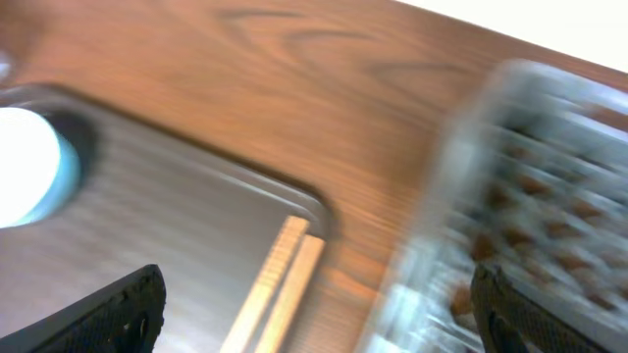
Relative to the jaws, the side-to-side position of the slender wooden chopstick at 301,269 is 10 mm left.
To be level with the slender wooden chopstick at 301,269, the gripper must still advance 169 mm.
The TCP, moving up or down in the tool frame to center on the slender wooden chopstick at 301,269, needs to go 138 mm down.
